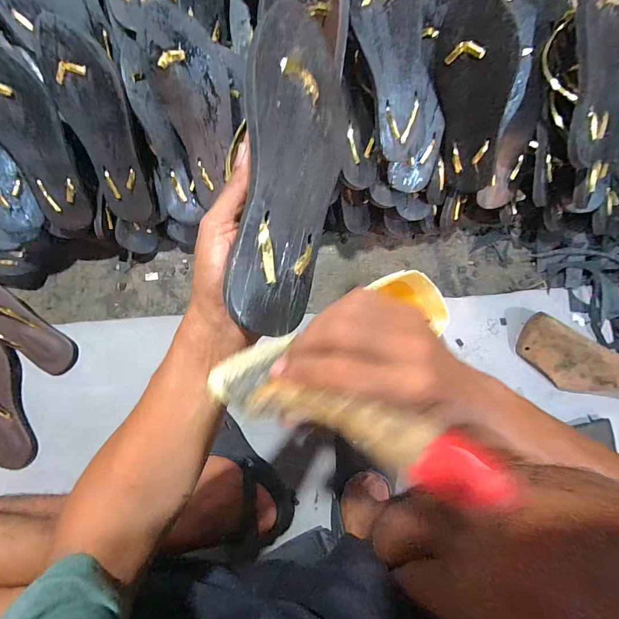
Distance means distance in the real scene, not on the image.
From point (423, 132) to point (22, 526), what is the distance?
26.29 inches

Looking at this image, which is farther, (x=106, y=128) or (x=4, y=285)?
(x=4, y=285)

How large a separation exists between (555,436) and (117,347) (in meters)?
0.64

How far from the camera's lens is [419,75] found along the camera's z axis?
18.28 inches

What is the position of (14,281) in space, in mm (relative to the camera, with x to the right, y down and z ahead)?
(-540, -50, 591)

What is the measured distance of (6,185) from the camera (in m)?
0.49

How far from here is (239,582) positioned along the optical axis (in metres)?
0.37

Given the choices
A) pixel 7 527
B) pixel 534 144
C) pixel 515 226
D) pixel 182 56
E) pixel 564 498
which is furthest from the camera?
pixel 515 226

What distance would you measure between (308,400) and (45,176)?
0.56m

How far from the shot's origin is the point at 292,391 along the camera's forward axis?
0.18m

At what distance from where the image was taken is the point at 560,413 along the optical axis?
1.966ft

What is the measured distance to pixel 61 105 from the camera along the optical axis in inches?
18.03

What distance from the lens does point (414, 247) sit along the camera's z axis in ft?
2.09

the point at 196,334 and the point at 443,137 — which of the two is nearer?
the point at 196,334

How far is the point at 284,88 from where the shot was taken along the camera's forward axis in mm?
247

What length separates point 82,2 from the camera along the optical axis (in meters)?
0.52

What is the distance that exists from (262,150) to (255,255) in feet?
0.23

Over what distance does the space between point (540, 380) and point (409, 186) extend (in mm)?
408

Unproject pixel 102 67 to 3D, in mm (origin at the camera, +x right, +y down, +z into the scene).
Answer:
(-269, -310, 440)

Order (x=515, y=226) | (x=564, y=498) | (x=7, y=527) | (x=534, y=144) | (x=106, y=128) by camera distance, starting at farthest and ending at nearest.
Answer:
(x=515, y=226), (x=534, y=144), (x=106, y=128), (x=7, y=527), (x=564, y=498)

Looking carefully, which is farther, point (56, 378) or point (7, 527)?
point (56, 378)

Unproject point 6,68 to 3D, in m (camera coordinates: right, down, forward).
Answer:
(-0.385, -0.303, 0.425)

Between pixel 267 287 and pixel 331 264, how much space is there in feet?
1.32
